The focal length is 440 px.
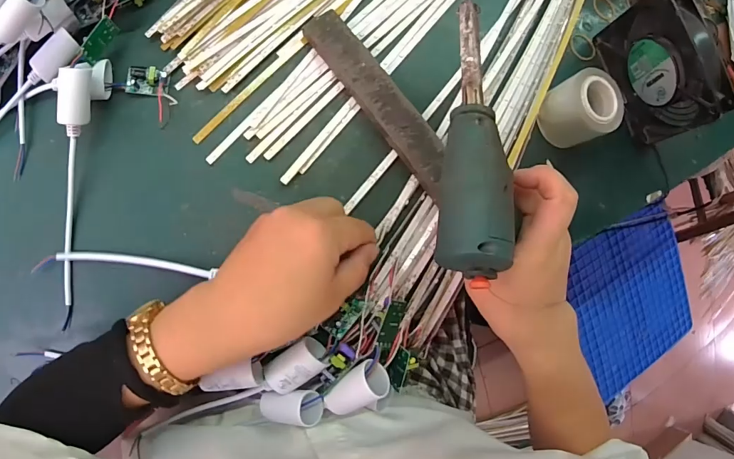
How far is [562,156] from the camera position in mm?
361

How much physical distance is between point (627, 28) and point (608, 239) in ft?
2.28

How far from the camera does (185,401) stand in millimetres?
310

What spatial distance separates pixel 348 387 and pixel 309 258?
10.8 centimetres

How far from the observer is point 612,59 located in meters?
0.37

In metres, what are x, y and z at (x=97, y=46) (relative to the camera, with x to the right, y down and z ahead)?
(-0.210, -0.135, 0.271)

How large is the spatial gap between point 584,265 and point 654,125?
582 millimetres

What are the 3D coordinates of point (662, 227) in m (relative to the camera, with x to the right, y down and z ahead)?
(0.765, 0.033, 0.951)

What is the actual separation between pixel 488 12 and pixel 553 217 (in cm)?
22.0

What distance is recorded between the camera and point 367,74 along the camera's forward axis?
1.030 feet

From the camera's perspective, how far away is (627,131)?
0.37 m

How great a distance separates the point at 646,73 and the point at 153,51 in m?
0.43

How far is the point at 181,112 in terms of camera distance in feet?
1.02

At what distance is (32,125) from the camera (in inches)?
11.27

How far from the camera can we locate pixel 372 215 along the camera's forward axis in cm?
32.9

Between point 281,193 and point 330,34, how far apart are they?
12.8cm

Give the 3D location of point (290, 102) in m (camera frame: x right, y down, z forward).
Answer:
(-0.058, -0.096, 0.322)

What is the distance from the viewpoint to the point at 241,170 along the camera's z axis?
0.32 m
